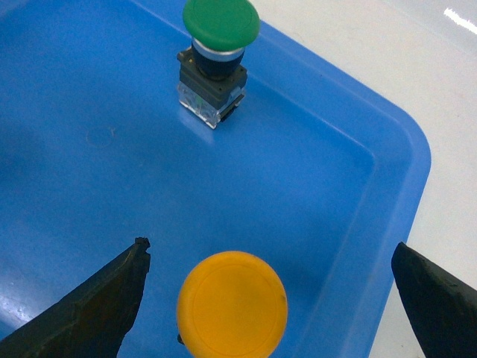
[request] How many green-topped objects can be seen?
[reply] There is one green-topped object.
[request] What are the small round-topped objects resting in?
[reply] A blue tray or shallow box
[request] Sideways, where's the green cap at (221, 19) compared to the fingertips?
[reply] My estimate is 21 mm to the left.
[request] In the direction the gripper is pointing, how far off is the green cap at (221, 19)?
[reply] 87 mm along the approach axis.
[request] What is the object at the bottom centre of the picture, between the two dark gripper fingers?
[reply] A round orange-yellow cap
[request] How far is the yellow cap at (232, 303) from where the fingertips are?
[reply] roughly 20 mm
